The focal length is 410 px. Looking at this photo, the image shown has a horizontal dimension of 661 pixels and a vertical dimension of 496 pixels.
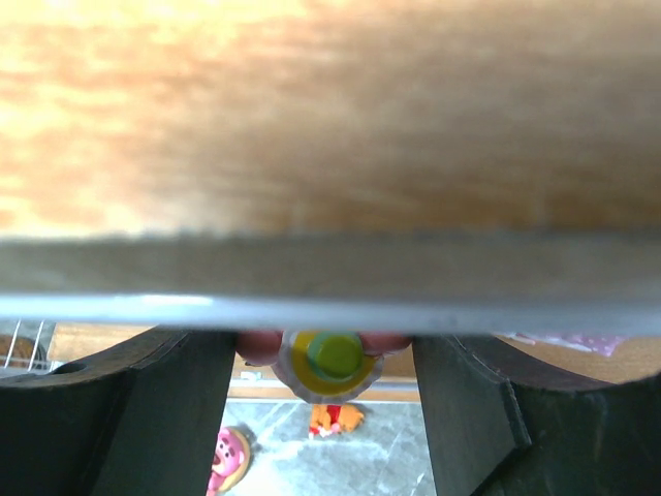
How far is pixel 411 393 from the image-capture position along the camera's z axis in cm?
39.1

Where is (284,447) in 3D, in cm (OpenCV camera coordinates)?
(-5.2, 19.6, 39.2)

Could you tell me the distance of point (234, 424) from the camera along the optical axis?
40.4 cm

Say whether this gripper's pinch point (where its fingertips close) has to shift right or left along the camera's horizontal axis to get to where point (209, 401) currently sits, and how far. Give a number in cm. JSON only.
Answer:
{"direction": "left", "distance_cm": 3.1}

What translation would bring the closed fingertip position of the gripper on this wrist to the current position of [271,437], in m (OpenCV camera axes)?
(-0.061, 0.170, 0.247)

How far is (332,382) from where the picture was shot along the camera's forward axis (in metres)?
0.123

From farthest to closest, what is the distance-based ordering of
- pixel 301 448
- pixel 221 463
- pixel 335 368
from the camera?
1. pixel 301 448
2. pixel 221 463
3. pixel 335 368

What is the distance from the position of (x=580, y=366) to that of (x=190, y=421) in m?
0.148

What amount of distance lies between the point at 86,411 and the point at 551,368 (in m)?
0.080

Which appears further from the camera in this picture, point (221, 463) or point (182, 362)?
point (221, 463)

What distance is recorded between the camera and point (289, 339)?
12.0 centimetres

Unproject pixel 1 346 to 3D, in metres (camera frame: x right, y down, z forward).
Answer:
(-0.331, 0.099, 0.394)

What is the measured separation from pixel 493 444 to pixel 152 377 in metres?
0.065

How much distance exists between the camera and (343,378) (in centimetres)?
12.3

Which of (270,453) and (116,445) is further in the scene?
(270,453)

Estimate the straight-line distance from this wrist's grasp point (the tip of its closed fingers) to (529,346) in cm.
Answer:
8.8

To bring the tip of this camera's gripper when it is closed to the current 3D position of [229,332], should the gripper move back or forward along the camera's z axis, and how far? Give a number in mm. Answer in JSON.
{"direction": "back", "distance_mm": 18}

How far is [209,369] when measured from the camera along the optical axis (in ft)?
0.373

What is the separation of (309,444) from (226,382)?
29.9cm

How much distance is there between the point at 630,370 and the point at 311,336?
0.132m

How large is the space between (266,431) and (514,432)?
1.268 ft

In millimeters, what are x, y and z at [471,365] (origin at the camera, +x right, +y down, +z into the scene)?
(26, 23, 79)

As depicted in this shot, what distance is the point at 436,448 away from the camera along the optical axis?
0.352 ft

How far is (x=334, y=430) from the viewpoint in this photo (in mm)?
371

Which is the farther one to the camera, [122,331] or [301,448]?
[301,448]

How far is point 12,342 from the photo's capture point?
414mm

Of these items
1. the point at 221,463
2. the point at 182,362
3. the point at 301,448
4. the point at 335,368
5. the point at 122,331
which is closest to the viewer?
the point at 182,362
